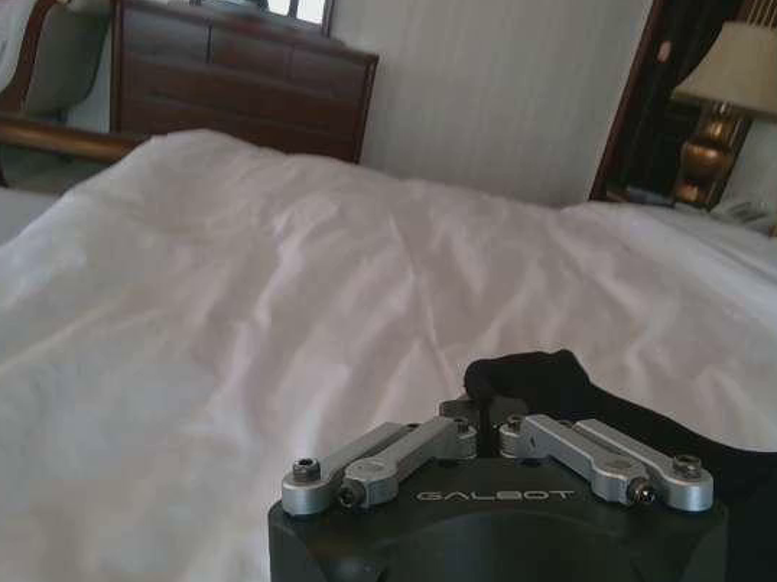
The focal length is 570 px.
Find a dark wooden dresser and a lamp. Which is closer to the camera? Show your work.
Dark wooden dresser: pixel (257, 80), depth ≈ 260.8 cm
Lamp: pixel (735, 80), depth ≈ 214.1 cm
Comparison: 214.1 < 260.8
Closer: lamp
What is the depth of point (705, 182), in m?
2.35
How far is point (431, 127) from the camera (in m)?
3.32
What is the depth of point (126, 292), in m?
0.56
